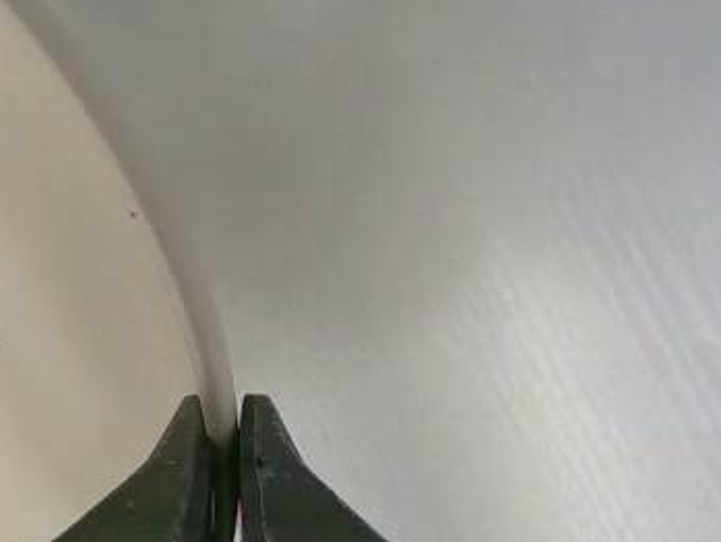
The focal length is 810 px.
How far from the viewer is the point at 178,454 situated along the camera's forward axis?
0.109 metres

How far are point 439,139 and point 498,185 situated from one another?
0.073 feet

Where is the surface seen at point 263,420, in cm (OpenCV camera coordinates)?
(-1.6, 2.4, 12.7)

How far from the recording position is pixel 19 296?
0.160 meters

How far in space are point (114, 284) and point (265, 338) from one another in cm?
13.6

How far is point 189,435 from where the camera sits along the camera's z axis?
0.116m

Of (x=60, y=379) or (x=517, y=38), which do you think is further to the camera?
(x=517, y=38)

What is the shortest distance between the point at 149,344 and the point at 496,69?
138mm

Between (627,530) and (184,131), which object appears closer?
(627,530)

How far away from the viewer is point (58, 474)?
176 mm

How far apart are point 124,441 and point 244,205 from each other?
0.408ft

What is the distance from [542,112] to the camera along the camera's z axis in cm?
23.7

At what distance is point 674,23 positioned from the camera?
0.731 ft

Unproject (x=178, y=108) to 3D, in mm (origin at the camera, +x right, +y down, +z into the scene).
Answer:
(-62, -56, 274)

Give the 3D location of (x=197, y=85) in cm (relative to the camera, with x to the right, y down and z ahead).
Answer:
(-5.5, -6.2, 27.0)

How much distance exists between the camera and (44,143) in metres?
0.137

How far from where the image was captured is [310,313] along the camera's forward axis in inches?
10.75

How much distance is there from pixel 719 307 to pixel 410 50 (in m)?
0.112

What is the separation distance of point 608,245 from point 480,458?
78 millimetres

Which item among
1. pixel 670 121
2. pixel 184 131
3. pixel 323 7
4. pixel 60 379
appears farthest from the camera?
pixel 184 131

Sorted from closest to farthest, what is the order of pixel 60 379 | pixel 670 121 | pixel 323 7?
pixel 60 379, pixel 670 121, pixel 323 7

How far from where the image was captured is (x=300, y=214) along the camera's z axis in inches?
10.50

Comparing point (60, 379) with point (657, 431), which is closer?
point (60, 379)
